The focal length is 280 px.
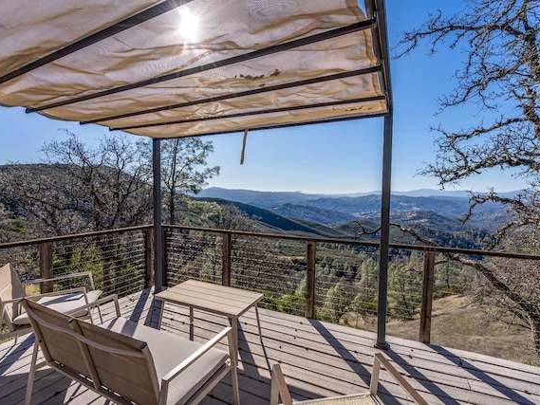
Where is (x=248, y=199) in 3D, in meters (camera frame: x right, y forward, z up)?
(-1.17, 14.86, 0.15)

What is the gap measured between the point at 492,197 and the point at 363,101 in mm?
5167

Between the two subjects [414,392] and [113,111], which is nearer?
[414,392]

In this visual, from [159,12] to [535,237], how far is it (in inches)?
269

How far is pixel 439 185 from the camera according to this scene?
20.5 ft

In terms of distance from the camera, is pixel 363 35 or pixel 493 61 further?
pixel 493 61

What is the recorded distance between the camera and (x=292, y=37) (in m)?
1.31

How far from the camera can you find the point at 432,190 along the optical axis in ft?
21.7

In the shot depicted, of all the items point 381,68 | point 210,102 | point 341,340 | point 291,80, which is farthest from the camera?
point 341,340

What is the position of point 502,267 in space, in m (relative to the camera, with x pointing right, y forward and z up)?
(4.48, 5.36, -1.26)

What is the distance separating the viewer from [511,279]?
5.23 meters

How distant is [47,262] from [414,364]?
12.2 feet

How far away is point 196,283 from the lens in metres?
2.98

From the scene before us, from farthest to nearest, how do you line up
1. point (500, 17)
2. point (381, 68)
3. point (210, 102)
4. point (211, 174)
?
point (211, 174) → point (500, 17) → point (210, 102) → point (381, 68)

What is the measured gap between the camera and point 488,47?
4944 mm

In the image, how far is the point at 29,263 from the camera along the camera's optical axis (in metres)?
7.63

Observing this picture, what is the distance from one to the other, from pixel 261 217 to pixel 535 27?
9768 mm

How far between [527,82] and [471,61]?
3.18 ft

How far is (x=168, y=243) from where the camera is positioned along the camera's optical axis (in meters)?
4.37

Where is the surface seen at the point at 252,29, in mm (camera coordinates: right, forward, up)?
(-77, 1254, 779)

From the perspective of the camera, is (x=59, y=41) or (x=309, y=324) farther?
(x=309, y=324)

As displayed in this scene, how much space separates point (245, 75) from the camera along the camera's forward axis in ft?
5.91

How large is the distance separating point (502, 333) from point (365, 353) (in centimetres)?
546
